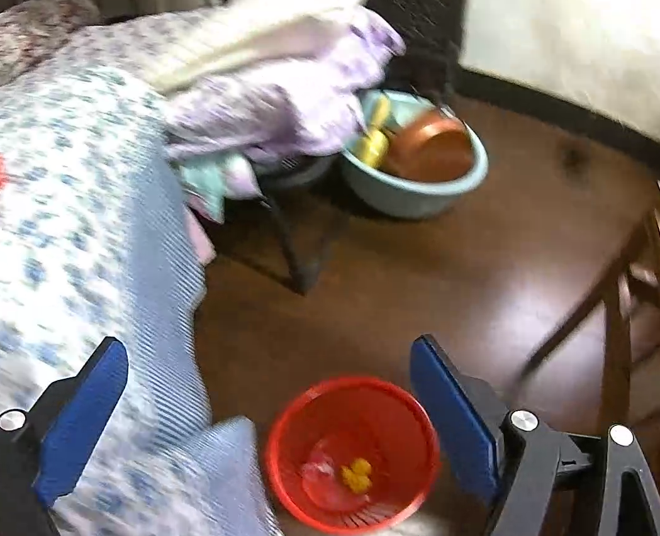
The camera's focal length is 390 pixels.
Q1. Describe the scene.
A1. A gripper with two blue-padded fingers is held over a room with a brown floor. Below it are a red container with a small yellow item inside and floral fabric on the left. Farther back are a pile of folded cloth and a pale blue basin holding a few things.

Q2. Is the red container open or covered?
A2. Open at the top

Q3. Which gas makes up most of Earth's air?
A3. Nitrogen

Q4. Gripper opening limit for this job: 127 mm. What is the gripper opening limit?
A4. The gripper opening limit is 127 mm.

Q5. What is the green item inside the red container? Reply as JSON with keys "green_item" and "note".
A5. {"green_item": null, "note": "The small item in the red container is yellow, not green."}

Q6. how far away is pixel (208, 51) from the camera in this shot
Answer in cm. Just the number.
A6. 48.8

